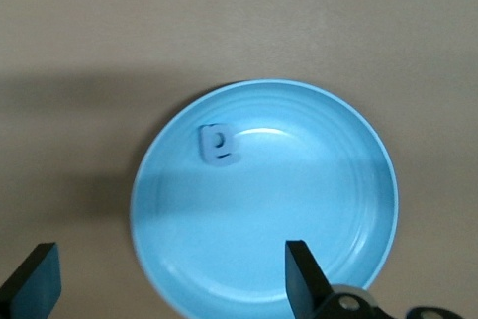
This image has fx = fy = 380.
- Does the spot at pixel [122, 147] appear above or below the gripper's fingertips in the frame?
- In the frame, the spot at pixel [122, 147] is above the gripper's fingertips.
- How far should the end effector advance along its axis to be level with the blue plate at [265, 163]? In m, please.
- Around 0.133m forward.
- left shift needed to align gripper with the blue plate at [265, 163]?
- No
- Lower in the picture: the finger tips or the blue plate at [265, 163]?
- In the picture, the finger tips appear lower than the blue plate at [265, 163].
